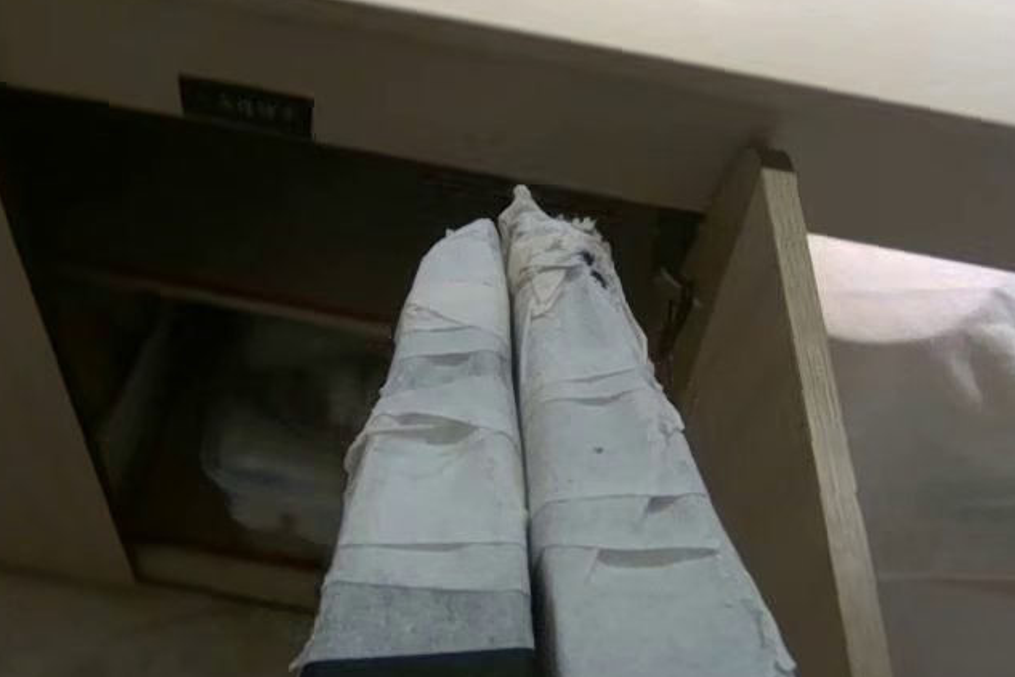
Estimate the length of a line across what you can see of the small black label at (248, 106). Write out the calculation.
Real size ≈ 6.8 cm
Endpoints: (180, 94), (311, 118)
Size in pixels = sqrt((311 - 180)^2 + (118 - 94)^2) = 133 px
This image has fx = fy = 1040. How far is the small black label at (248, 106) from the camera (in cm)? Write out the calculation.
Depth = focal length * real size / size in pixels = 1040 * 6.8 / 133 = 53.2 cm
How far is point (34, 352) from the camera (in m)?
0.731
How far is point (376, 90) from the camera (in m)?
0.494
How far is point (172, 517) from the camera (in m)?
1.149
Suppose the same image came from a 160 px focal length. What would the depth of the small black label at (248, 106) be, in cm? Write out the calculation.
Depth = focal length * real size / size in pixels = 160 * 6.8 / 133 = 8.2 cm
